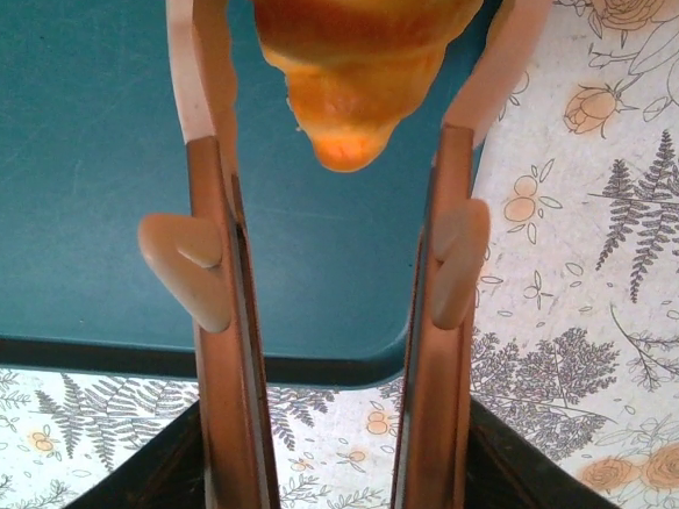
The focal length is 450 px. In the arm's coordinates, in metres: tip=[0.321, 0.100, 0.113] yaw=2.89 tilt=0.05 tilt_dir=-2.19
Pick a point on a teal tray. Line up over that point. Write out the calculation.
Teal tray: at (68, 145)
Spot straight below the gripper: (325, 244)
Offset right in the picture ≈ -0.096 m
Offset up in the picture ≈ 0.043 m
Picture right, in the arm's axes = (cos(yaw), sin(yaw)) = (cos(2.89), sin(2.89)) = (-0.969, 0.249)
Picture up, in the arm's axes = (-sin(yaw), cos(yaw)) = (-0.249, -0.969)
Move = offset right · picture right + offset up · picture up = -0.096 · (-0.969, 0.249) + 0.043 · (-0.249, -0.969) = (0.082, -0.066) m
New position = tip + move = (0.321, 0.100) + (0.082, -0.066) = (0.403, 0.034) m
Length of the move = √(0.082² + (-0.066)²) = 0.105 m
Lined up before the move (within 0.02 m)? 0.105 ≥ 0.02, so no
